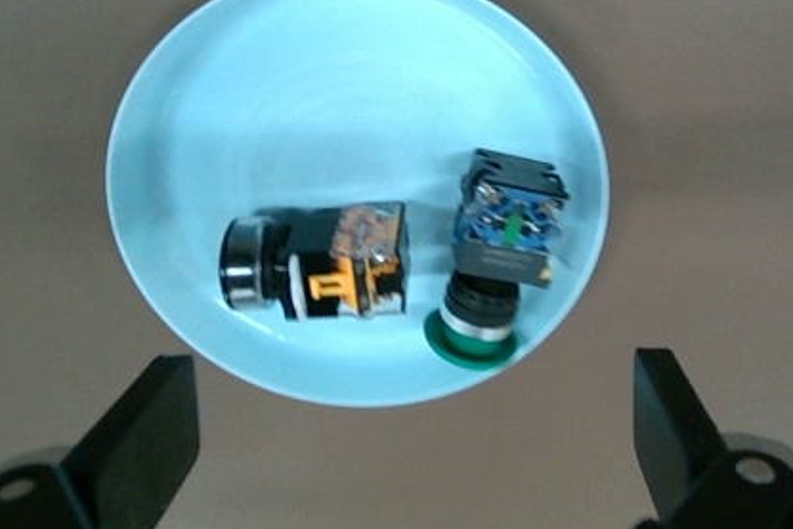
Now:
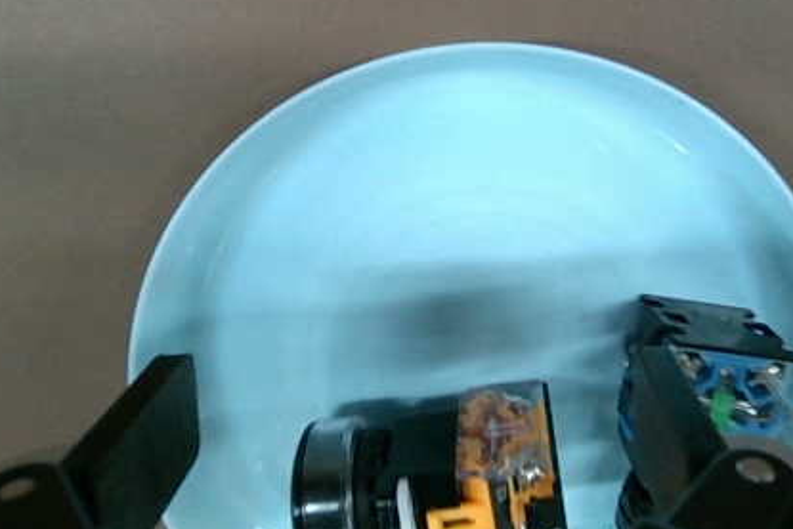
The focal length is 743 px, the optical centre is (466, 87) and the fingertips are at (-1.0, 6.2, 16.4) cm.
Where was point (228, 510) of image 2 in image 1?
[175, 271]
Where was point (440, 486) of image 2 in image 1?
[319, 259]
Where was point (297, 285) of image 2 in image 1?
[229, 122]
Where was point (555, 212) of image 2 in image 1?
[417, 86]
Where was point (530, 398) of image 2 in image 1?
[391, 212]
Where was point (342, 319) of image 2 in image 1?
[261, 150]
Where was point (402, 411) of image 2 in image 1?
[300, 215]
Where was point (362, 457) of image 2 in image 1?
[269, 241]
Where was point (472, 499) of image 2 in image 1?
[341, 270]
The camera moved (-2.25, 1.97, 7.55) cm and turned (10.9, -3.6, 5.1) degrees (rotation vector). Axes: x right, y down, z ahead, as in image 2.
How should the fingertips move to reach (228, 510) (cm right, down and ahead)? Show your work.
Match in image 1: (175, 271)
Lens distortion: small
Without the rotation = (175, 271) rotated by (-10.9, 3.6, -5.1) degrees = (234, 449)
Disparity in y = 449 - 510 = -61 px
Pixels from centre = 449 - 87 = 362 px
Depth = (focal length * move down - pixels from centre * move ahead) / disparity = (743 * 1.97 - 362 * 7.55) / (-61) = (1463.71 - 2733.1) / (-61) = -1269.39 / (-61) = 20.8 cm
Right of the camera ~ -6.8 cm
Down from the camera ~ 12.0 cm
From the fingertips = (right, down, depth) - fingertips = (-6.8, 12.0, 20.8) - (-1.0, 6.2, 16.4) = (-5.8, 5.8, 4.4) cm
If I closed now, would that point be between the fingertips? no
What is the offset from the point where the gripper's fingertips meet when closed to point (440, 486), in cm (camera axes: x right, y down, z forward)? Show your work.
Match in image 1: (319, 259)
Lens distortion: small
Without the rotation = (319, 259) rotated by (-10.9, 3.6, -5.1) degrees = (382, 425)
Disparity in y = 425 - 486 = -61 px
Pixels from centre = 425 - 87 = 338 px
Depth = (focal length * move down - pixels from centre * move ahead) / disparity = (743 * 1.97 - 338 * 7.55) / (-61) = (1463.71 - 2551.9) / (-61) = -1088.19 / (-61) = 17.8 cm
Right of the camera = (x - centre x) * depth / focal length = (440 - 466) * 17.8 / 743 = -0.6 cm
Down from the camera = (y - centre y) * depth / focal length = (486 - 87) * 17.8 / 743 = 9.6 cm
From the fingertips = (right, down, depth) - fingertips = (-0.6, 9.6, 17.8) - (-1.0, 6.2, 16.4) = (0.4, 3.4, 1.4) cm
If I closed now, would that point be between the fingertips? no
